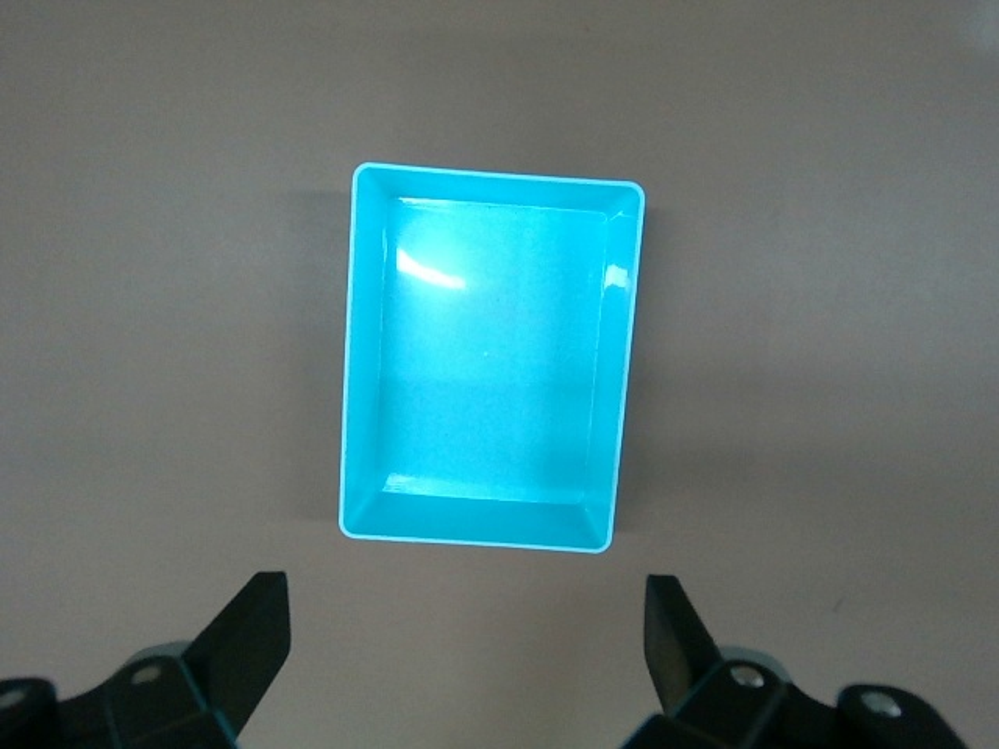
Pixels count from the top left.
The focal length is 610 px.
### For a two-finger grasp, how wide is the blue container? In cm, please. Roughly is fine. Just the number.
25

### Tell me how far into the scene the blue container sits, measured from the camera. In cm, please. Roughly is fine. Just the number.
61

